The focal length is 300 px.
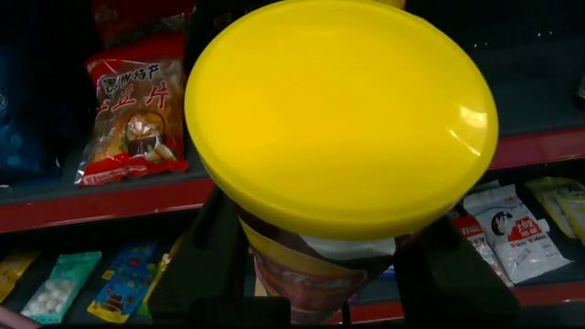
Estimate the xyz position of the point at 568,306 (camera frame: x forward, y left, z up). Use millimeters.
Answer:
(637, -593, -301)

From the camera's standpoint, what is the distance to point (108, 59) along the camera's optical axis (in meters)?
0.49

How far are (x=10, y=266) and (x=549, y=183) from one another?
5.234 feet

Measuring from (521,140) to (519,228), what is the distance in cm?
43.3

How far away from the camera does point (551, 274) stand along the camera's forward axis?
2.040 ft

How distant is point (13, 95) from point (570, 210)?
1.16 meters

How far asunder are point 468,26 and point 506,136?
1.081 feet

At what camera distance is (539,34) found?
571mm

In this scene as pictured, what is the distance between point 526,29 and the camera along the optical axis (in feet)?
1.87

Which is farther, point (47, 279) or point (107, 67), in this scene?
point (47, 279)

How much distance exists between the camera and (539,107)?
0.41m

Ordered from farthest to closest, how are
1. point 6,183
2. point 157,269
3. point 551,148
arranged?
point 157,269
point 6,183
point 551,148

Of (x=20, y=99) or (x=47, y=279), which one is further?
(x=47, y=279)

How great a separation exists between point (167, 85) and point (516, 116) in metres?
0.50

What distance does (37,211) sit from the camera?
0.43 meters

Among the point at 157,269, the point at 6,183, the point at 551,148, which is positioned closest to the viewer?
the point at 551,148

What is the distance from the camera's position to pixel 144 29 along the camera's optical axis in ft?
1.76

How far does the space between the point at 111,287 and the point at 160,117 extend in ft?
1.77

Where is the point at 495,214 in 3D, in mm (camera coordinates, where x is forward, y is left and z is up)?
(695, -477, -110)

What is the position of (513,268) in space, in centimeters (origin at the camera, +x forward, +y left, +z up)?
(62.8, -47.0, -21.5)

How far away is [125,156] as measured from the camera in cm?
41.9

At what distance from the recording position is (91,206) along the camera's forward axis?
42.0 centimetres
